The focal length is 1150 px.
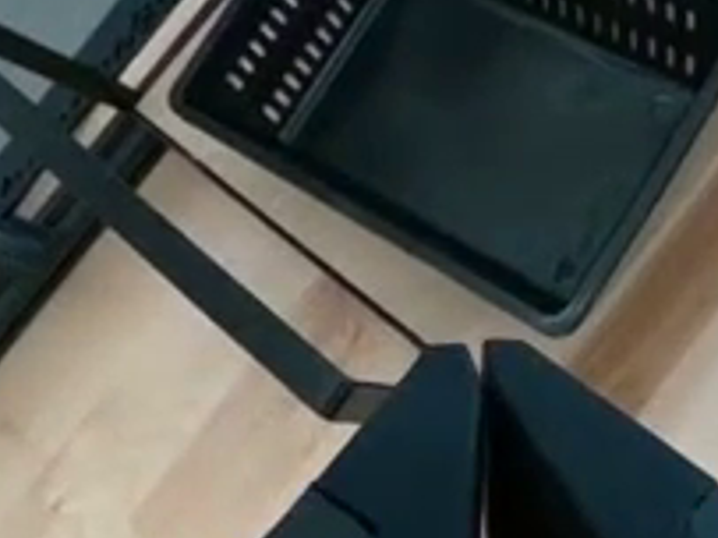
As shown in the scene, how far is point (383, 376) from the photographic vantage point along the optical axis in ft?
1.425

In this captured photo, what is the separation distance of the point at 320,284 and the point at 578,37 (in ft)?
0.452

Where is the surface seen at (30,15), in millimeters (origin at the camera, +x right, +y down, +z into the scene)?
(-477, -367, 1641)

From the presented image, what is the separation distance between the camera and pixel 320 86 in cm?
45.4

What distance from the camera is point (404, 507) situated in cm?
7.3

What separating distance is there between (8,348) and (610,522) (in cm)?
46.2

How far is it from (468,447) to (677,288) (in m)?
0.355

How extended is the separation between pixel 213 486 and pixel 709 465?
186 mm

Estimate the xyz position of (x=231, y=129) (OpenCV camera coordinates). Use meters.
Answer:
(-0.046, -0.050, 0.408)

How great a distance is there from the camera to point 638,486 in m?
0.076

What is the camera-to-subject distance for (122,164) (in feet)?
1.601

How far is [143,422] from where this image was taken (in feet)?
1.544

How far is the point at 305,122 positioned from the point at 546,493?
0.385m

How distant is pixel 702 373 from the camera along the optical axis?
41.0 centimetres

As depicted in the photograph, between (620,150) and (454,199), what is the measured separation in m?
0.064

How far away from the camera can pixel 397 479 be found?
0.253 feet

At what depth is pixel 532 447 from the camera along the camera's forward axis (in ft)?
0.274

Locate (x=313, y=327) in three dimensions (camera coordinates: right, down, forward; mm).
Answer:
(-18, 22, 451)
